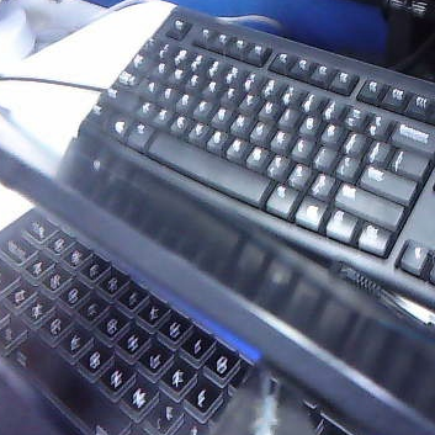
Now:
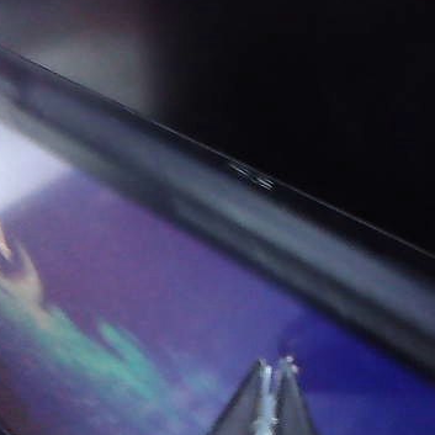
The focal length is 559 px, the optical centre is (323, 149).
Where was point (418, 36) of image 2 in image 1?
out of view
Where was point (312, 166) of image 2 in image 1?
out of view
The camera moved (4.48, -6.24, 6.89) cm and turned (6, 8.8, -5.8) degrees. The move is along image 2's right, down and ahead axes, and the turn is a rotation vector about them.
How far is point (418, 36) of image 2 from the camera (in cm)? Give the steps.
Same point in image 1: out of view, so can't triangulate
Depth ≈ 20.1 cm
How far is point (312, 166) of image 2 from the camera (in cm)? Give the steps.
Same point in image 1: out of view, so can't triangulate
Depth ≈ 26.2 cm
